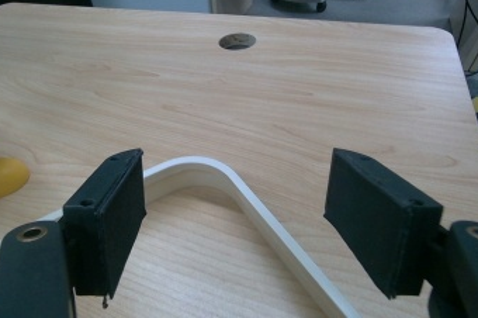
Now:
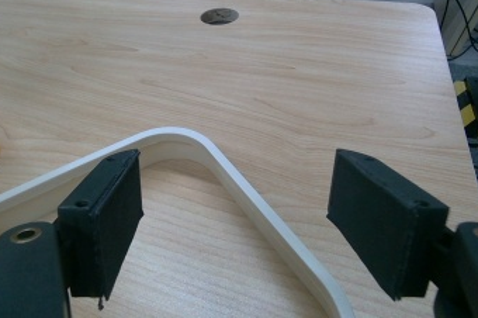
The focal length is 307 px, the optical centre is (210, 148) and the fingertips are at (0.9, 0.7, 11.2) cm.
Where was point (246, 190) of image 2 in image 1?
[265, 216]
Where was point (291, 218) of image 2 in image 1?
[313, 248]
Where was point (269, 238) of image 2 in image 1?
[290, 267]
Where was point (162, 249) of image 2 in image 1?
[186, 278]
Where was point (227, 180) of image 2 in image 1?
[246, 206]
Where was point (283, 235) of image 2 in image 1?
[303, 264]
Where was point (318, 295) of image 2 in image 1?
out of view
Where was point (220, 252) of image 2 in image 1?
[243, 281]
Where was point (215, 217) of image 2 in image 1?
[238, 245]
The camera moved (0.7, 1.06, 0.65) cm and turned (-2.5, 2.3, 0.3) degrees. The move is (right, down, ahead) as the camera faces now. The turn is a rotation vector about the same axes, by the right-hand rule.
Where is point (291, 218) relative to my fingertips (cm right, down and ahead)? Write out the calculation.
In image 1: (313, 248)
Lens distortion: small
Without the rotation = (313, 248) rotated by (2.5, -2.3, -0.3) degrees = (299, 232)
Disparity in y = 232 − 218 = 14 px
Pixels from centre = 232 − 148 = 84 px
Depth = (focal length × move down − pixels from centre × move ahead) ÷ disparity = (307 × 1.06 − 84 × 0.65) ÷ 14 = (325.42 − 54.6) ÷ 14 = 270.82 ÷ 14 = 19.3 cm
Right of the camera = (x − centre x) × depth ÷ focal length = (291 − 210) × 19.3 ÷ 307 = 5.1 cm
Down from the camera = (y − centre y) × depth ÷ focal length = (218 − 148) × 19.3 ÷ 307 = 4.4 cm
Offset = (right, down, depth) − fingertips = (5.1, 4.4, 19.3) − (0.9, 0.7, 11.2) = (4.2, 3.7, 8.1) cm
Would closing now pinch that exact spot? no
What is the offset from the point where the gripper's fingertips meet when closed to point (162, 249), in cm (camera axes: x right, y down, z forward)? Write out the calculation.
In image 1: (186, 278)
Lens distortion: small
Without the rotation = (186, 278) rotated by (2.5, -2.3, -0.3) degrees = (175, 263)
Disparity in y = 263 − 249 = 14 px
Pixels from centre = 263 − 148 = 115 px
Depth = (focal length × move down − pixels from centre × move ahead) ÷ disparity = (307 × 1.06 − 115 × 0.65) ÷ 14 = (325.42 − 74.75) ÷ 14 = 250.67 ÷ 14 = 17.9 cm
Right of the camera = (x − centre x) × depth ÷ focal length = (162 − 210) × 17.9 ÷ 307 = -2.8 cm
Down from the camera = (y − centre y) × depth ÷ focal length = (249 − 148) × 17.9 ÷ 307 = 5.9 cm
Offset = (right, down, depth) − fingertips = (-2.8, 5.9, 17.9) − (0.9, 0.7, 11.2) = (-3.7, 5.2, 6.7) cm
Would closing now pinch that exact spot? no
